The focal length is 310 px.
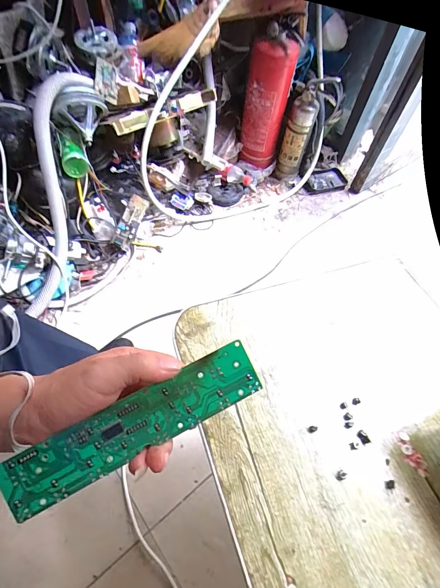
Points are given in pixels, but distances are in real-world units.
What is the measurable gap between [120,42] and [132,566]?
1.315m

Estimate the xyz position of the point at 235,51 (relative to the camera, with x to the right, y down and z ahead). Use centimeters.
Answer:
(5.1, -79.3, 102.4)

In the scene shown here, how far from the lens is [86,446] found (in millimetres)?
241

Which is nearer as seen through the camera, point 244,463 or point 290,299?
point 244,463

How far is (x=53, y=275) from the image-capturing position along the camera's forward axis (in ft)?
2.886

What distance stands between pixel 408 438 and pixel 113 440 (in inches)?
11.32

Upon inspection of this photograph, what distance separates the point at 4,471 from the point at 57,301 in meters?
0.728

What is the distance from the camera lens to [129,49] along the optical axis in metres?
0.957

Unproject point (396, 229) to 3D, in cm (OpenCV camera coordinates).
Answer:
(69.4, -25.6, 123.2)

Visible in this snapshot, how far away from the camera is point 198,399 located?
0.839 feet

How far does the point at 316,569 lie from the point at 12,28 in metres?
1.118

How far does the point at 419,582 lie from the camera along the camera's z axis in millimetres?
256

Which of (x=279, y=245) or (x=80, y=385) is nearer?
(x=80, y=385)

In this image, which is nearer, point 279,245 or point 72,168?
point 72,168

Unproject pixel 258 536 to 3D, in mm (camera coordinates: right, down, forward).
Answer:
(33, 205, 265)

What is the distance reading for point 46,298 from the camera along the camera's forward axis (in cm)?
87.8

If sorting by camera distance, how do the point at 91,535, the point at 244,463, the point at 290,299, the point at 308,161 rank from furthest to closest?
1. the point at 308,161
2. the point at 91,535
3. the point at 290,299
4. the point at 244,463

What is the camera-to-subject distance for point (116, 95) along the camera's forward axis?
87.9 centimetres

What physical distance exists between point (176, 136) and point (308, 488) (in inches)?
41.35

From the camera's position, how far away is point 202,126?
3.564 feet

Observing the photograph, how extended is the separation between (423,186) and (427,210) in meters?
0.128

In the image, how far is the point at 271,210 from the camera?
46.09 inches

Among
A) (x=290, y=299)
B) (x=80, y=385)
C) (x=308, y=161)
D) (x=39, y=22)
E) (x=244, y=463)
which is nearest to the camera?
(x=80, y=385)
